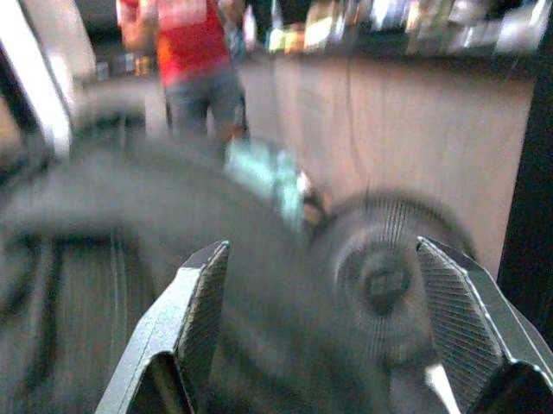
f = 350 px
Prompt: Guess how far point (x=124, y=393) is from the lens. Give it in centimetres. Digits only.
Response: 6.4

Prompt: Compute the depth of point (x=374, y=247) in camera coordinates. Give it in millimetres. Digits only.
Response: 611

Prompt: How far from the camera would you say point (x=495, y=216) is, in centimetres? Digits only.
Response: 67.9

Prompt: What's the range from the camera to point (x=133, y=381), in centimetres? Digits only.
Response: 6.4

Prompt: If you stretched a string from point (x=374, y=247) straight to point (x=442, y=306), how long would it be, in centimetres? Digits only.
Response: 53.5

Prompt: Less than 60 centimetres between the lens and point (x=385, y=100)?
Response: No

